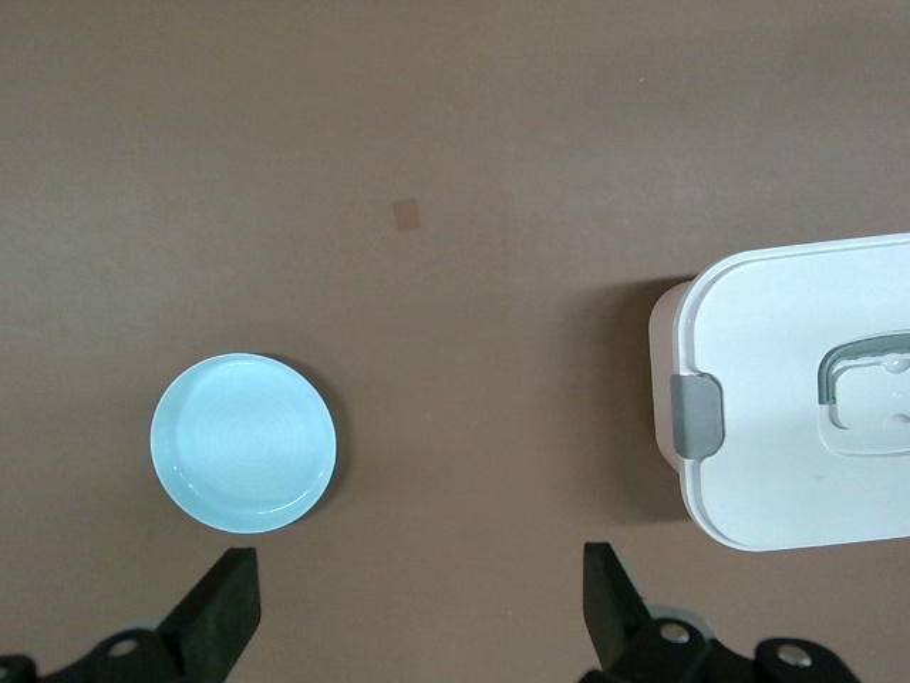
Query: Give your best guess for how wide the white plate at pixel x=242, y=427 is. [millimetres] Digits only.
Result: 187
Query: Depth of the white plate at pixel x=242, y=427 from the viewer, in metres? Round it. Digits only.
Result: 0.56
